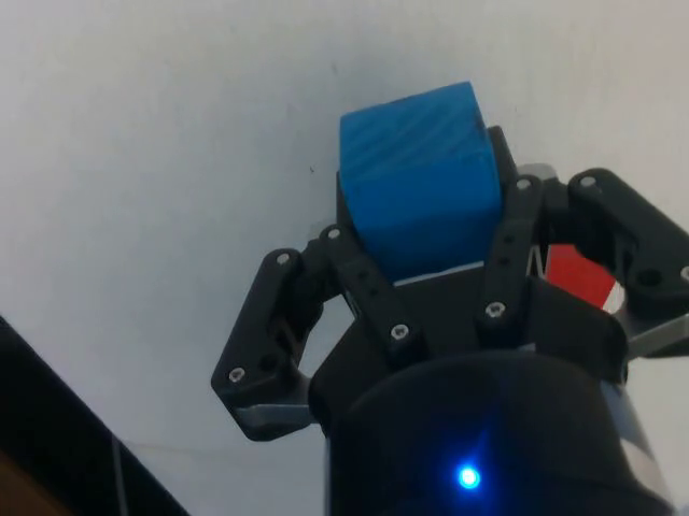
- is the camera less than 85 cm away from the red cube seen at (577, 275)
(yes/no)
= yes
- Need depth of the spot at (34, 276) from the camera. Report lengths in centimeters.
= 49.1
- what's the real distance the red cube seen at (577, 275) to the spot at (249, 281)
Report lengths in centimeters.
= 22.5
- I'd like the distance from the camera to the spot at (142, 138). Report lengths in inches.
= 15.8
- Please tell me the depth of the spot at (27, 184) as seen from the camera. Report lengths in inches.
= 17.1
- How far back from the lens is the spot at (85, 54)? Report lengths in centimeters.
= 36.8
